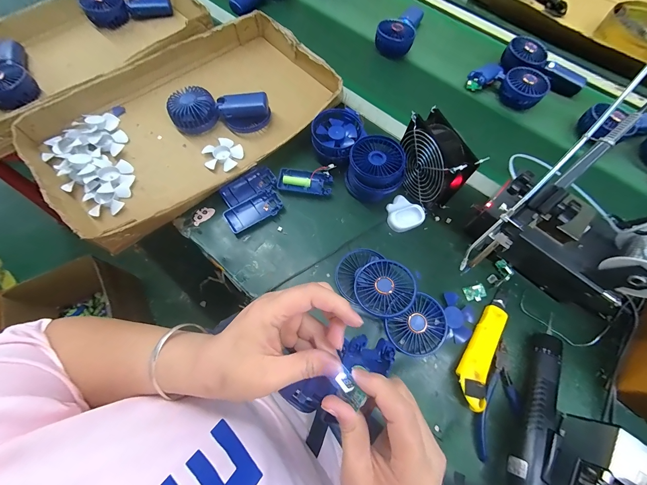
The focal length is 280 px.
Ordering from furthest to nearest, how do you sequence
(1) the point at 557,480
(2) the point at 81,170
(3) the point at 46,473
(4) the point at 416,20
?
(4) the point at 416,20 → (2) the point at 81,170 → (1) the point at 557,480 → (3) the point at 46,473

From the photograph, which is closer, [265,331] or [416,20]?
[265,331]

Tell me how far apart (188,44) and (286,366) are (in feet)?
2.180

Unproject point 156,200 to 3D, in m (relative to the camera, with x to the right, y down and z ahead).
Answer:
(-0.289, -0.073, 0.476)

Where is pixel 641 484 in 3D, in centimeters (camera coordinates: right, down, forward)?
(31.5, 24.0, 27.4)

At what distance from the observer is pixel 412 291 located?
0.396m

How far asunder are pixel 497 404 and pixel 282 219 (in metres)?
0.407

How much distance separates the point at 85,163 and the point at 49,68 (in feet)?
1.146

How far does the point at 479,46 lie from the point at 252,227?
0.710m

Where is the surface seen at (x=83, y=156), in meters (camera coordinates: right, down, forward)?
(-0.407, -0.147, 0.467)

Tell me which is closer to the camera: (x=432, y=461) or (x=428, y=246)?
(x=432, y=461)

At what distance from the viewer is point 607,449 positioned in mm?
292

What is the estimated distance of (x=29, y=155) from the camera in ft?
1.461

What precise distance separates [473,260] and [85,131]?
0.646 metres

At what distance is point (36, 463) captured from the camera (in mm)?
155

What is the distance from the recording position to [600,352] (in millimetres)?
387

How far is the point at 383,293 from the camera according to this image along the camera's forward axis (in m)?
0.391

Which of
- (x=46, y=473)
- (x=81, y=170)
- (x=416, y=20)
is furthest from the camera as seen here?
(x=416, y=20)

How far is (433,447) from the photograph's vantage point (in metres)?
0.189

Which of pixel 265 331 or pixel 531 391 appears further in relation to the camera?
pixel 531 391

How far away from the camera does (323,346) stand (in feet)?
0.741

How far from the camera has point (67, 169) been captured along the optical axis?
1.501ft

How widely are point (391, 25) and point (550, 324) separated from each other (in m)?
0.669
